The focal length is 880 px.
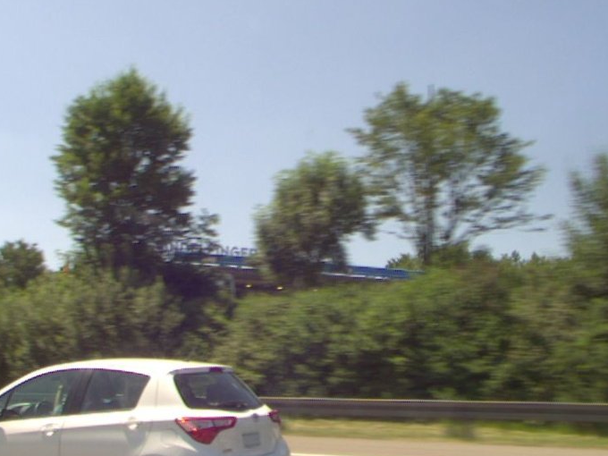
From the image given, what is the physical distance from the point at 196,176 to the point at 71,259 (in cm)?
546

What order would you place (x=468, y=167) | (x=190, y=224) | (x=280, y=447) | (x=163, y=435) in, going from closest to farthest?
(x=280, y=447) < (x=163, y=435) < (x=468, y=167) < (x=190, y=224)

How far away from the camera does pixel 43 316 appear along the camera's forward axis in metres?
27.7

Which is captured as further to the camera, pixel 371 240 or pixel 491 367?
pixel 371 240

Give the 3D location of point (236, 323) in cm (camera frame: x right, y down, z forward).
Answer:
(-212, 285, 2724)

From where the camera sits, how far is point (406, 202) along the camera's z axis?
29246 millimetres

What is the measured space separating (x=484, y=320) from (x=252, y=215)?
32.2ft

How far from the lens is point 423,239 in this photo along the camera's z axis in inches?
1069

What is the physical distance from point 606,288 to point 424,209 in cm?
718

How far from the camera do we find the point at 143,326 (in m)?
28.3

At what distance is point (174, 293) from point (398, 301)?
10.9m

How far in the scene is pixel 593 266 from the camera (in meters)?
22.0

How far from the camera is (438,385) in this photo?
22686mm

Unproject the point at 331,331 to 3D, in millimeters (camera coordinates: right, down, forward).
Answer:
(734, 2742, 24354)

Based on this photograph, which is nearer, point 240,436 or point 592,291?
point 240,436

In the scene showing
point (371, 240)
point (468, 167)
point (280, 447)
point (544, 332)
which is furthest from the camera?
point (371, 240)

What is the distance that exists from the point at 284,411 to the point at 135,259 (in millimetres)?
27762

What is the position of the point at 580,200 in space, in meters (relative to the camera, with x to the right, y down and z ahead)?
(6.78, -0.57, 22.75)

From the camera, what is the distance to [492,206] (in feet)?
89.1

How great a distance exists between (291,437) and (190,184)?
24377 millimetres

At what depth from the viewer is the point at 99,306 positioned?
90.2 ft

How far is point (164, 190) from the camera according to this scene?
3101cm

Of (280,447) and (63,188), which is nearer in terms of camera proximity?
(280,447)
